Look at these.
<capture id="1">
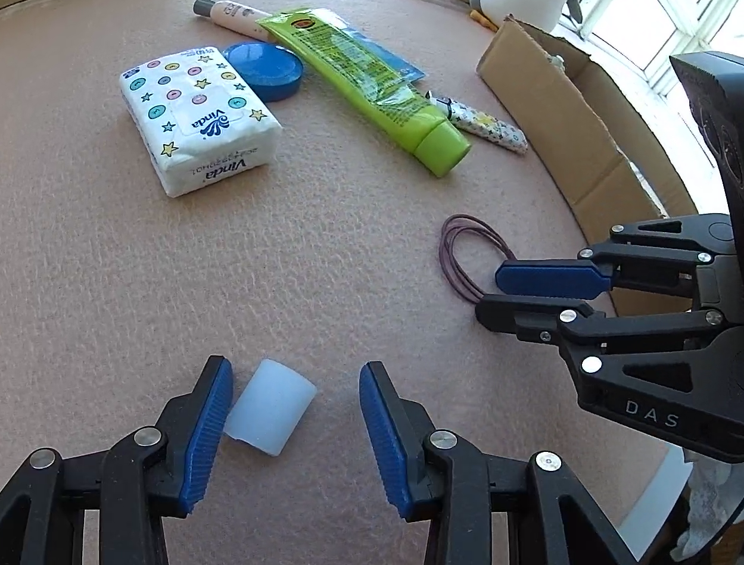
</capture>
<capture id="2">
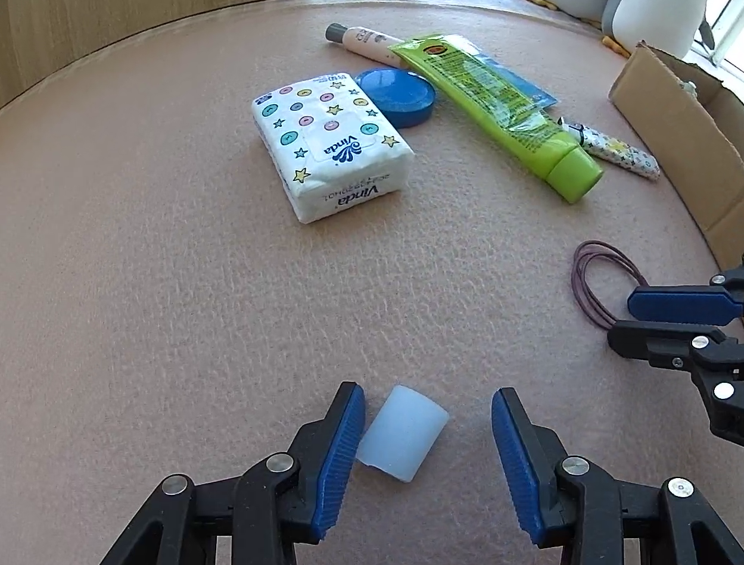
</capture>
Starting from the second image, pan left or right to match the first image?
Right

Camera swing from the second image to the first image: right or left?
Right

